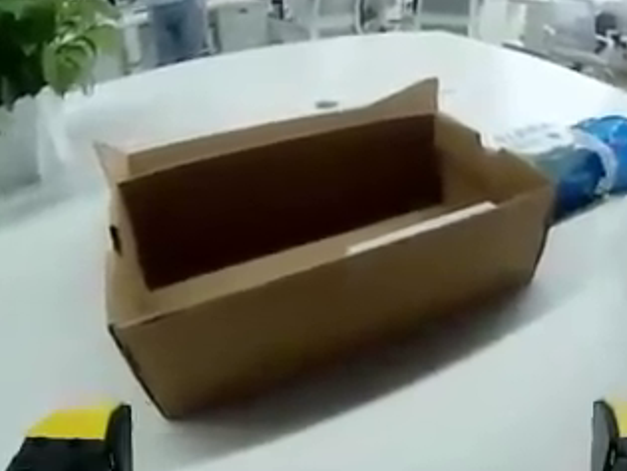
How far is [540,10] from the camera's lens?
3.305m

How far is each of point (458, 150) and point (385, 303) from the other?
180 mm

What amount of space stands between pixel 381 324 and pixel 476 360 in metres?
0.070

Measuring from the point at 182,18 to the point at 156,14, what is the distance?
185 millimetres

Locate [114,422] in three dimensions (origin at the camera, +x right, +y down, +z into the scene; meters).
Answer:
(-0.053, 0.048, 0.093)

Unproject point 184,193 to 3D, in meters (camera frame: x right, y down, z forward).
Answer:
(-0.101, -0.032, 0.317)

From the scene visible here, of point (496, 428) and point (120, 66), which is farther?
point (120, 66)

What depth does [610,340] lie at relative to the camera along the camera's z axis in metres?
0.246

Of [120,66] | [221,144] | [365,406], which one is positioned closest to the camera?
[365,406]

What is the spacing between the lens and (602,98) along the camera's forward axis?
691 millimetres

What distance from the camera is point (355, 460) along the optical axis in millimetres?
209

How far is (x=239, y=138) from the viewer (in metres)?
0.472

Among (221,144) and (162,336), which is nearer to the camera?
(162,336)

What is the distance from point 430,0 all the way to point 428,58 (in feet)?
7.816

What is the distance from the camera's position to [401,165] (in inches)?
14.88

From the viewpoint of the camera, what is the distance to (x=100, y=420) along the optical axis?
9.2 centimetres

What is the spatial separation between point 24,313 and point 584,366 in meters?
0.455

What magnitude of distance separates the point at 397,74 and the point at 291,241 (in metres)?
0.570

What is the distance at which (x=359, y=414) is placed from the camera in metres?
0.233

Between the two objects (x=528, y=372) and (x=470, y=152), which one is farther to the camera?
(x=470, y=152)

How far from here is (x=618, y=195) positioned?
396 millimetres

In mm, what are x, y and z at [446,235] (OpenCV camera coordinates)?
(76, 0, 232)

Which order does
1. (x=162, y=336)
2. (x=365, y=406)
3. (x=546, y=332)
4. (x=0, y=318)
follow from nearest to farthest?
1. (x=162, y=336)
2. (x=365, y=406)
3. (x=546, y=332)
4. (x=0, y=318)
